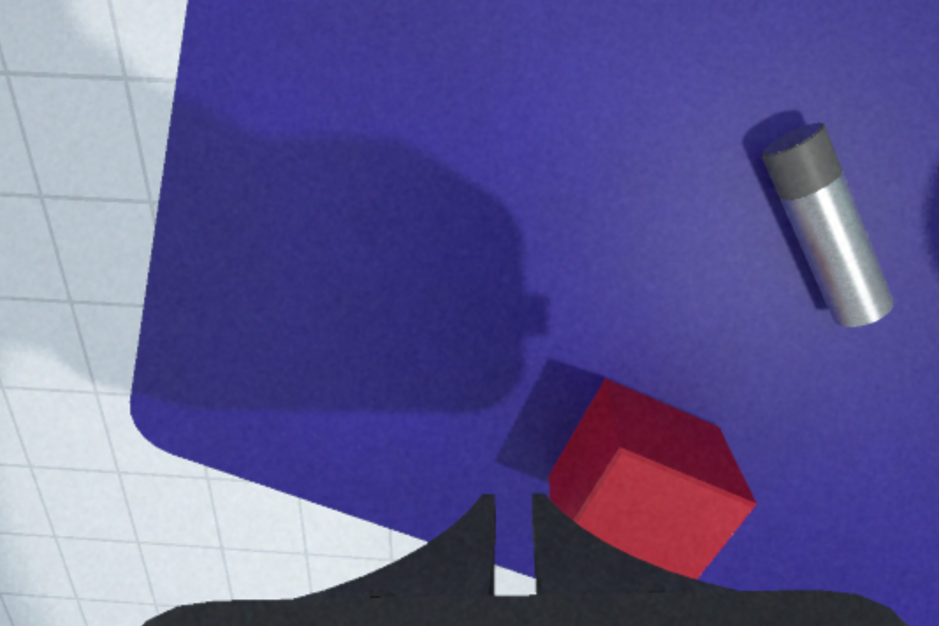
Input: Give the distance from the end effector fingertips to the battery. In centimeters, please.
Output: About 9.8 centimetres from the battery.
Input: How far must the jaws travel forward to reach the level of the cube? In centimeters, please.
Output: That'd be 1.8 centimetres.
Input: What two moves in the plane at right angles to the fingers would put the TCP in line with the spot at pixel column 185, row 104? In centimeters, please.
Output: 8.2 centimetres left and 7.6 centimetres up in the gripper's own frame.
Input: Along the gripper's pointing direction, would the spot at pixel column 185, row 104 lie beyond a 10 centimetres advance?
Output: no
Input: How far to the side of the end effector does the cube lie? In centimeters, please.
Output: That's 3.4 centimetres right.
